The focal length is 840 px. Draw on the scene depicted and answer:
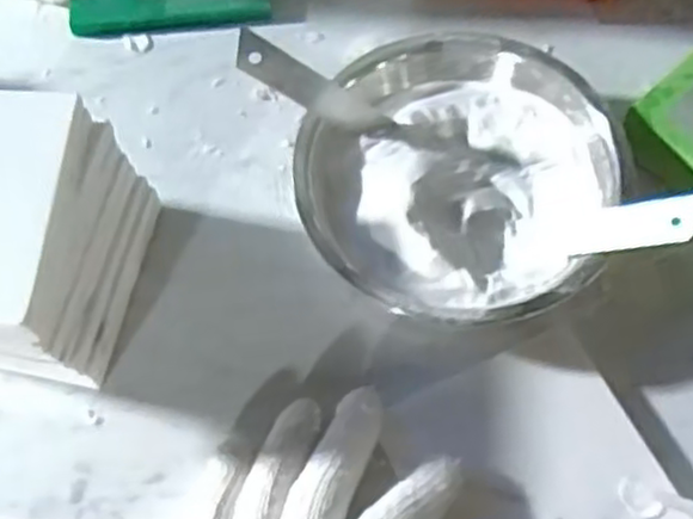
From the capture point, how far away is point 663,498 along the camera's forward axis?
35.0cm

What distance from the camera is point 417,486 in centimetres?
33.7

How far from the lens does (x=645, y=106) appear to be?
415 mm

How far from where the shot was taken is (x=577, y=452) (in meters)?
0.360

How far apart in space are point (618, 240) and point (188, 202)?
0.680 ft

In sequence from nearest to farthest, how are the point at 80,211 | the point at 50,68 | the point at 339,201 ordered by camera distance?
the point at 80,211 < the point at 339,201 < the point at 50,68

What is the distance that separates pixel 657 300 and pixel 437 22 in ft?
0.640

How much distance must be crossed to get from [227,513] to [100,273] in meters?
0.121

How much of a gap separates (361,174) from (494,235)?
0.069 metres

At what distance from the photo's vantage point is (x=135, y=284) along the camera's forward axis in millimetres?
407

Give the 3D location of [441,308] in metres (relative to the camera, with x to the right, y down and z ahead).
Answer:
(0.041, 0.021, 0.364)

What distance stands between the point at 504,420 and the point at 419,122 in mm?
149

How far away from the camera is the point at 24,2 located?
48.8 centimetres

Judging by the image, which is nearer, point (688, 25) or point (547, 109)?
point (547, 109)

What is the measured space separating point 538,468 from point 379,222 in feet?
0.416

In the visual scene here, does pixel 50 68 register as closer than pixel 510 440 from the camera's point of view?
No

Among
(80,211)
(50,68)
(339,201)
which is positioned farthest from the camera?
(50,68)

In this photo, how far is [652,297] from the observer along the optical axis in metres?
0.401

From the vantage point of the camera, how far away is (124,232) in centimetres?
39.4

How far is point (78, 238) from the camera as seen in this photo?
1.146 ft

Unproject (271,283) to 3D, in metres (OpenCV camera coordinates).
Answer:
(-0.037, 0.012, 0.412)

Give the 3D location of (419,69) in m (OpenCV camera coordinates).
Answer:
(0.035, -0.091, 0.412)

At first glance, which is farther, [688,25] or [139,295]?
[688,25]
